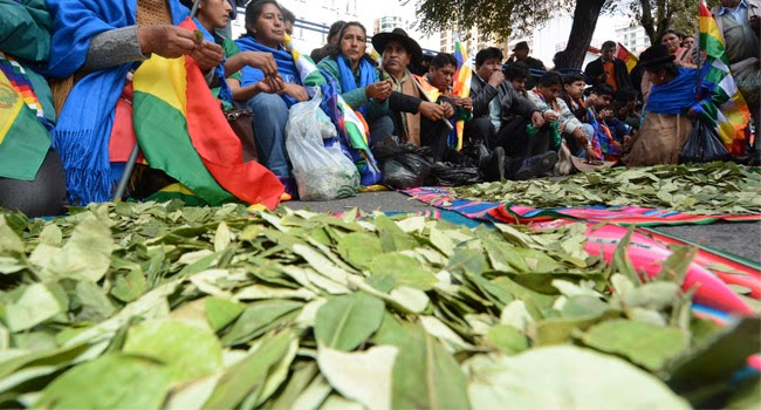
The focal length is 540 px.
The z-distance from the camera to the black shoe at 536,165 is three hundred twenty-one centimetres.
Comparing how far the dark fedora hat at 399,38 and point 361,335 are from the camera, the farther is the dark fedora hat at 399,38.
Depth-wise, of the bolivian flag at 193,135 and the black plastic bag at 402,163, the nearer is the bolivian flag.
